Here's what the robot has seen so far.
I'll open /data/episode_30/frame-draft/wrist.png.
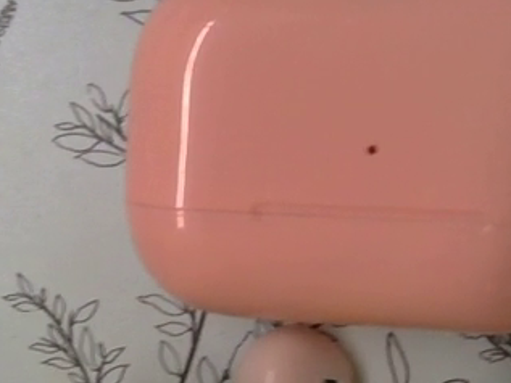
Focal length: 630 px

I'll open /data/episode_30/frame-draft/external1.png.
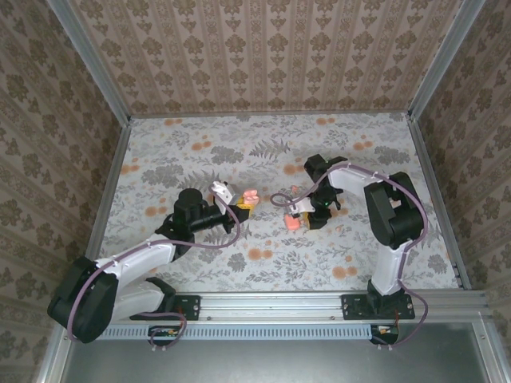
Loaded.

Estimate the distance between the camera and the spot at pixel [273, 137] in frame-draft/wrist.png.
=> About 2.9 inches.
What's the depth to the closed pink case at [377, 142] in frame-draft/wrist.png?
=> About 2.8 inches.
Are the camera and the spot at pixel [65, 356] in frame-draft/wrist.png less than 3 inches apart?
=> No.
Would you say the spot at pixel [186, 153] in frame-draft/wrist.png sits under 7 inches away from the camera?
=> Yes.
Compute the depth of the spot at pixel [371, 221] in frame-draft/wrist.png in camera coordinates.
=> About 2.8 inches.
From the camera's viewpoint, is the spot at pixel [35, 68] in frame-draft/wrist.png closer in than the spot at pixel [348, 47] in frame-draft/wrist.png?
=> No.
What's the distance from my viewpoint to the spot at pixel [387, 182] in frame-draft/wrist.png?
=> About 2.8 inches.
